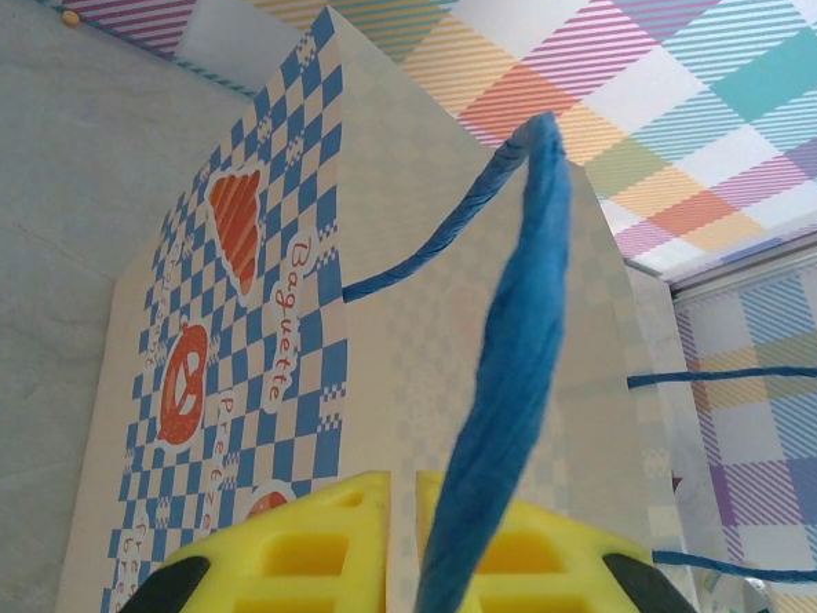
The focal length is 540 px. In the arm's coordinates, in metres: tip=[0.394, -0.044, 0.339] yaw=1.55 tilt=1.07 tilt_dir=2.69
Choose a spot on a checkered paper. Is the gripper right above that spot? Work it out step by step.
Checkered paper: at (252, 444)
Where the gripper would land: (137, 542)
Error right in the picture: about 0.004 m
Error up in the picture: about 0.024 m
Picture right, in the arm's axes = (cos(yaw), sin(yaw)) = (cos(1.55), sin(1.55)) = (0.021, 1.000)
Picture up, in the arm's axes = (-sin(yaw), cos(yaw)) = (-1.000, 0.021)
Move = error right * picture right + error up * picture up = 0.004 * (0.021, 1.000) + 0.024 * (-1.000, 0.021) = (-0.024, 0.005) m
Target = tip + move = (0.394, -0.044) + (-0.024, 0.005) = (0.370, -0.039) m
Distance to move = sqrt((-0.024)^2 + 0.005^2) = 0.025 m
Lined up (within 0.02 m)? 0.025 >= 0.02, so no
